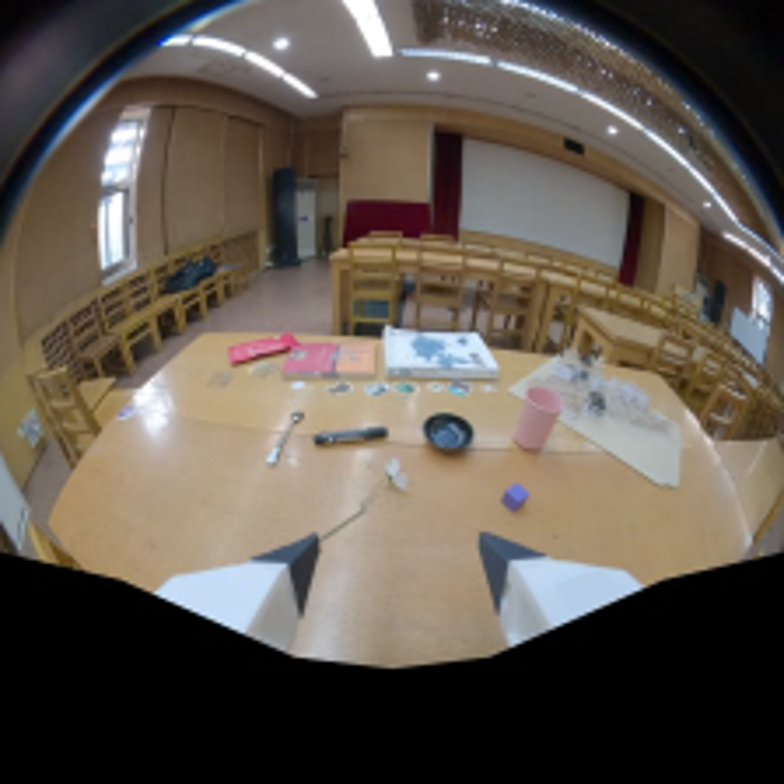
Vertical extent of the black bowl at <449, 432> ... 3 cm.
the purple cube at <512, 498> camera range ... 42 cm.
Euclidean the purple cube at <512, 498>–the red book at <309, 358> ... 59 cm.
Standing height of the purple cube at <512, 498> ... 3 cm.
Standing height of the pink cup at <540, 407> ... 10 cm.
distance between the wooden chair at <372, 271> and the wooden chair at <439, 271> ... 52 cm.
